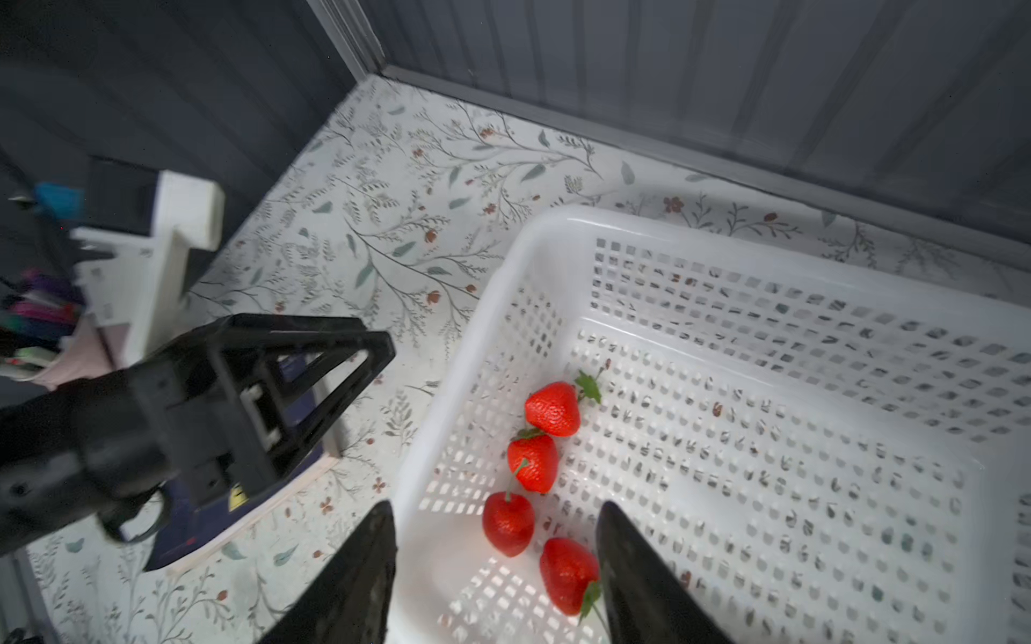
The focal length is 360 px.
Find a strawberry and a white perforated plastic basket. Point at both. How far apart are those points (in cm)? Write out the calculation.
Strawberry: pixel (531, 448), depth: about 27.0 cm
White perforated plastic basket: pixel (803, 434), depth: about 25.7 cm
Offset across the image: about 19.3 cm
Depth offset = 27.0 - 25.7 = 1.3 cm
Straight-line distance = sqrt(offset across the image^2 + depth offset^2) = sqrt(19.3^2 + 1.3^2) = 19.3 cm
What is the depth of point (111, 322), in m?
0.174
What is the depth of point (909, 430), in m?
0.243
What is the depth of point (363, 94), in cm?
54.1
